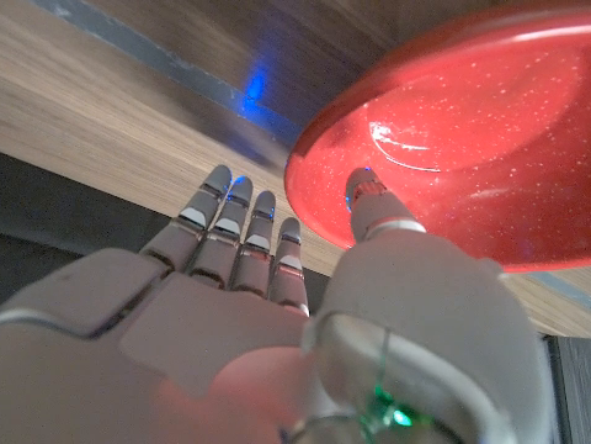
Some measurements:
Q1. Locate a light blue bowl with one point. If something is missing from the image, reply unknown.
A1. unknown

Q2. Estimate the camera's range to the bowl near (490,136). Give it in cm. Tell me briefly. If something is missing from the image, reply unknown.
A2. Maybe 15.7 cm.

